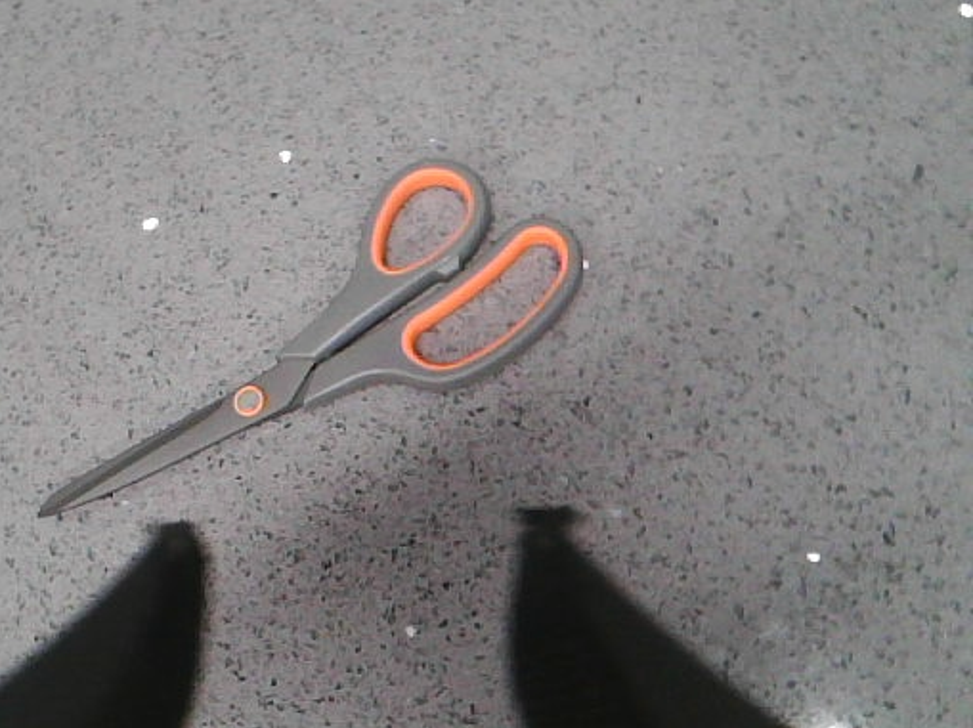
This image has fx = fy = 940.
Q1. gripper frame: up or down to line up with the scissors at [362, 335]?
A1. down

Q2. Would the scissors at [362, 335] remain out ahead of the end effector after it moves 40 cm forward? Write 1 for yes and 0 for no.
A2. 0

